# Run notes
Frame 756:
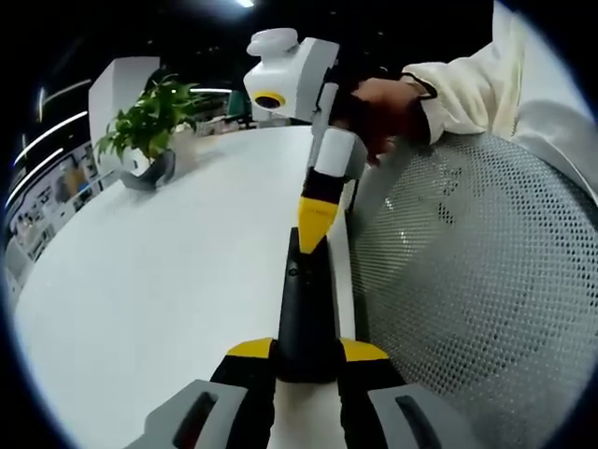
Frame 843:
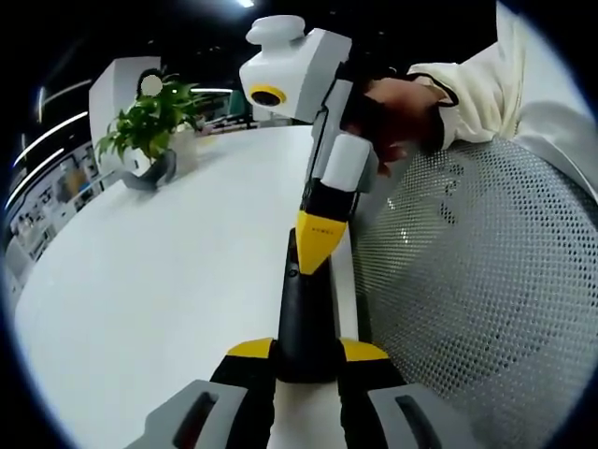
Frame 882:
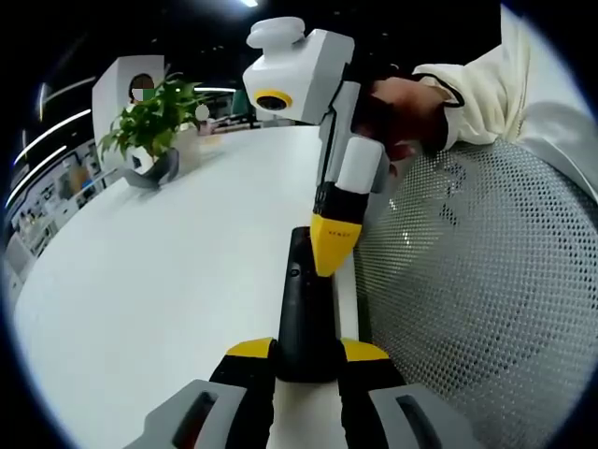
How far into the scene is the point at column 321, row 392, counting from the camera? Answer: Depth: 94 millimeters.
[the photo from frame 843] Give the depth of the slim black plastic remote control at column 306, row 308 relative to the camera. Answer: Depth: 118 millimeters.
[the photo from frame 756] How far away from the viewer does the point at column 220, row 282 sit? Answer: Approximately 167 millimeters.
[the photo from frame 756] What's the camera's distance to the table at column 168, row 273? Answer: That's 173 millimeters.
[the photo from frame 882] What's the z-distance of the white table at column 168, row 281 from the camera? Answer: 162 millimeters from the camera.
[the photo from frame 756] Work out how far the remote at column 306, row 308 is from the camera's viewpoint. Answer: It's roughly 117 millimeters from the lens.
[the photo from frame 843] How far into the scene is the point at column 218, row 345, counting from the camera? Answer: About 118 millimeters from the camera.
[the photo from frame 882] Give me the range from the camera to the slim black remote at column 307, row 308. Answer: I'd say 120 millimeters.
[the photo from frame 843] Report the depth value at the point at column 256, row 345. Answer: Depth: 90 millimeters.
